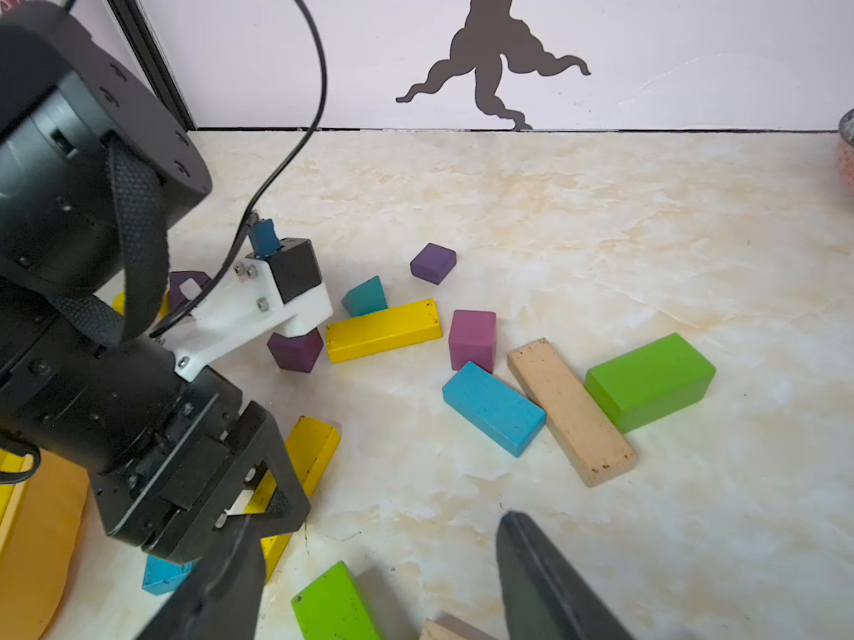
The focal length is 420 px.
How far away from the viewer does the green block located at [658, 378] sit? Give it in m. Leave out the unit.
0.239
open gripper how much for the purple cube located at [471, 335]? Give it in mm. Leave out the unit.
30
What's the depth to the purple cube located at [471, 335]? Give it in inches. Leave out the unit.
11.2
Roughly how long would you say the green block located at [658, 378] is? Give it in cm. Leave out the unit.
6.6
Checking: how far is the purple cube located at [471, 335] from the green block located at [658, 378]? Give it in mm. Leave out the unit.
109
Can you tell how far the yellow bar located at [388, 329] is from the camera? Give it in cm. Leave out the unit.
32.6
